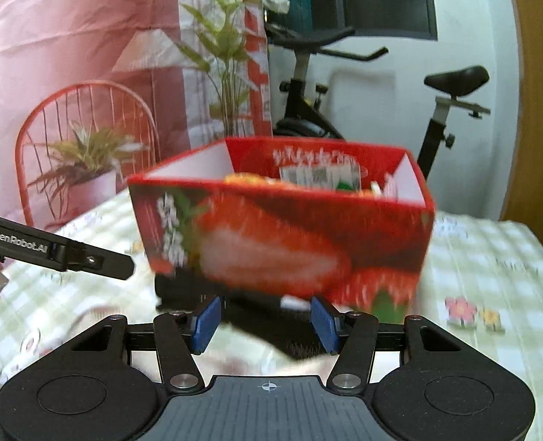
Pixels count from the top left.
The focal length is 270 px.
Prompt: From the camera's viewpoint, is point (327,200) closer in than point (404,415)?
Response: no

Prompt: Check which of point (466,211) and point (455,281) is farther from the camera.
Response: point (466,211)

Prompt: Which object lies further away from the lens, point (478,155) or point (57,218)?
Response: point (478,155)

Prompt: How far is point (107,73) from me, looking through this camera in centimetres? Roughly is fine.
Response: about 54 cm

